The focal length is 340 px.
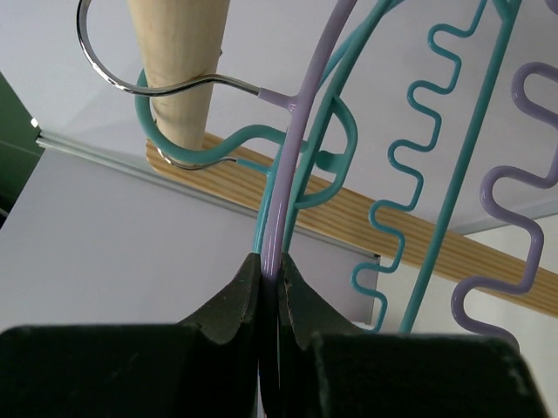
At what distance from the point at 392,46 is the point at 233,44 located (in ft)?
0.62

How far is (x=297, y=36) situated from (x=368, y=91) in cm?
11.7

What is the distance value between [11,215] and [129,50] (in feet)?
1.84

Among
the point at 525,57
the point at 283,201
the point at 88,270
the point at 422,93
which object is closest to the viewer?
the point at 283,201

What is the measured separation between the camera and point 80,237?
0.81 meters

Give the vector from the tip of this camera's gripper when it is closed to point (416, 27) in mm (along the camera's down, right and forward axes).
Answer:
(-205, 141, 190)

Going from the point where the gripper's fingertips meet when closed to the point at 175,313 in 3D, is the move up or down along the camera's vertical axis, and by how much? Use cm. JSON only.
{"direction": "down", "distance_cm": 23.1}

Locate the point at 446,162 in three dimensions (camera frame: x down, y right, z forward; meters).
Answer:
(-0.078, 0.265, 0.537)

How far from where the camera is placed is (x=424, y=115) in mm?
453

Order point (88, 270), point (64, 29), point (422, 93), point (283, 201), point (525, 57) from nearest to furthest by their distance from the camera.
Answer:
point (283, 201), point (525, 57), point (422, 93), point (64, 29), point (88, 270)

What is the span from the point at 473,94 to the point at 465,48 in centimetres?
7.2

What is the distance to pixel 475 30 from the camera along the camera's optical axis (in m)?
0.33

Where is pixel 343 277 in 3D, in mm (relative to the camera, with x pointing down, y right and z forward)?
(193, 189, 1007)

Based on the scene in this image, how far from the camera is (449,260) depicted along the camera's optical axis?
1.115ft

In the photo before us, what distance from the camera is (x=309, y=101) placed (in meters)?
0.12

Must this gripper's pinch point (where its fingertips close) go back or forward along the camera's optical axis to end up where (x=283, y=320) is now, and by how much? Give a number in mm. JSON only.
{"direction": "back", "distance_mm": 69}

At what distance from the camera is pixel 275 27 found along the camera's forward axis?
0.39m

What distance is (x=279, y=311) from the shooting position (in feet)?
0.29

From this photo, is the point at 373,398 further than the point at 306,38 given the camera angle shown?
No

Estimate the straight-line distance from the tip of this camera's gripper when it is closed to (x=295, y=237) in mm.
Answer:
835

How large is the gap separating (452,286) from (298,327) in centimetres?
71.8

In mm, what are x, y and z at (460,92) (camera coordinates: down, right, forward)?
(-141, 215, 401)

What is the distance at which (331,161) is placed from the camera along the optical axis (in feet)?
0.62

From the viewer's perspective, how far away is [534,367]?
19.38 inches

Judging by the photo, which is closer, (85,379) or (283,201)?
(85,379)

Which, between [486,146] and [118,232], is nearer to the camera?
[486,146]

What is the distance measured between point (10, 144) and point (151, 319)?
1005 millimetres
